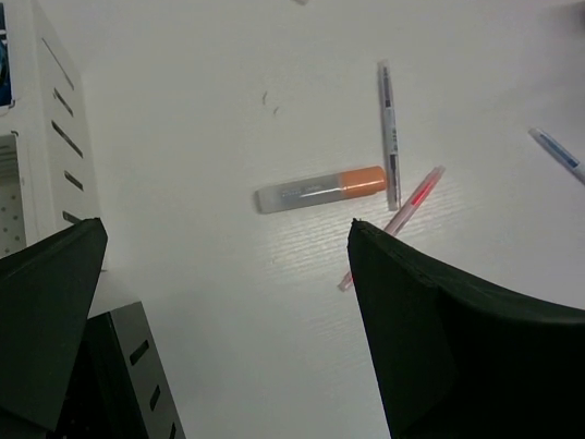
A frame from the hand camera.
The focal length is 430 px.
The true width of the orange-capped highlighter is 0.024 meters.
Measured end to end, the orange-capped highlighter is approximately 0.119 meters.
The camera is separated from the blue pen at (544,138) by 0.428 meters.
